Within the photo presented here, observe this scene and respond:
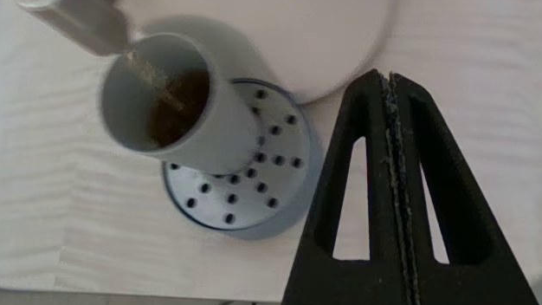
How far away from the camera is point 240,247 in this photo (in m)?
0.470

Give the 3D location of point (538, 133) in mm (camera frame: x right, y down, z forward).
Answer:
(209, -15, 418)

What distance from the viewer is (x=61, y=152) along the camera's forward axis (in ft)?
1.791

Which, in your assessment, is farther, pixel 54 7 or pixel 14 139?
pixel 14 139

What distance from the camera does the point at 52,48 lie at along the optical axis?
58.3 cm

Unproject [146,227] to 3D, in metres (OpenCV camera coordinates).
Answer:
(-0.104, 0.063, 0.500)

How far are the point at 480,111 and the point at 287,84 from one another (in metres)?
0.158

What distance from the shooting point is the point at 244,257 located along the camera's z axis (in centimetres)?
46.6

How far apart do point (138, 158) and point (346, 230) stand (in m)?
0.203

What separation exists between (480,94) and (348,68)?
11.0 centimetres

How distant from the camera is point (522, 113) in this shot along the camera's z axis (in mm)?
426

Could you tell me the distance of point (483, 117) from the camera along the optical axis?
43.5cm

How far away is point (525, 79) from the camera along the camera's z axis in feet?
1.416

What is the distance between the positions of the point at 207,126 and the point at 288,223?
140 mm

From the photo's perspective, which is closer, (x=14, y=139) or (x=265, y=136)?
(x=265, y=136)

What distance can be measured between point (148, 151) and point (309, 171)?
0.127 meters

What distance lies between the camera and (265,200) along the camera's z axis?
1.385ft

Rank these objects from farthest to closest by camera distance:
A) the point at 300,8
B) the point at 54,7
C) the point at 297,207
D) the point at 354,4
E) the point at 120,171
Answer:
1. the point at 120,171
2. the point at 297,207
3. the point at 354,4
4. the point at 300,8
5. the point at 54,7

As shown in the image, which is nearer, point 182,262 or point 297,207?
point 297,207

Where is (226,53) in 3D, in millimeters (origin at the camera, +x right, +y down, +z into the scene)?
(-30, -69, 392)

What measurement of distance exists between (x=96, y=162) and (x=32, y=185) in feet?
0.217

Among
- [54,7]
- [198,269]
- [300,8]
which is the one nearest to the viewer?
[54,7]

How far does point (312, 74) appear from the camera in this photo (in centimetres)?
43.3
